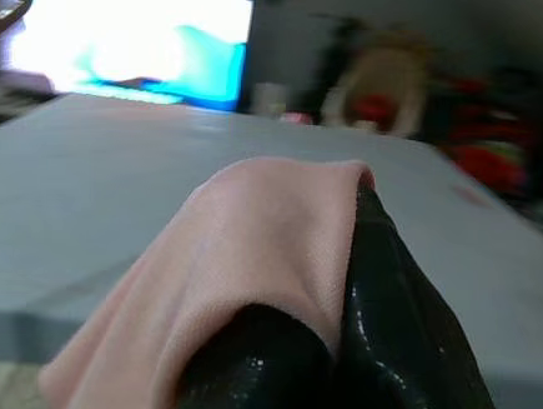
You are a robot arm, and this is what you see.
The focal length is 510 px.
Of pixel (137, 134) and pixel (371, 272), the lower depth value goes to pixel (371, 272).
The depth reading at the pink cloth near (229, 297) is 0.062 m.
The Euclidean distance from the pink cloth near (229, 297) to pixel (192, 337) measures 0.007 m.
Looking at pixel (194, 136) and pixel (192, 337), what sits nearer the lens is pixel (192, 337).
